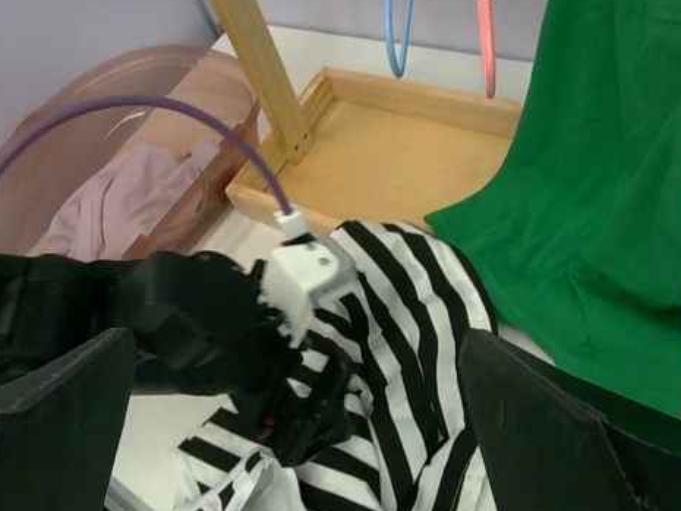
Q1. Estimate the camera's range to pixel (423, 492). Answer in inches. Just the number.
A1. 19.6

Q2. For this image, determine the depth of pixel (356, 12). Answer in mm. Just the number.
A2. 866

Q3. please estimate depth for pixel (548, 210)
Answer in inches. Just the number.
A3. 23.7

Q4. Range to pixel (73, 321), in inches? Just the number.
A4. 13.1

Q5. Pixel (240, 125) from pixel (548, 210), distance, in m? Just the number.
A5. 0.357

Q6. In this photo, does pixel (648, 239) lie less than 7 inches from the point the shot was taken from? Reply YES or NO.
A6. NO

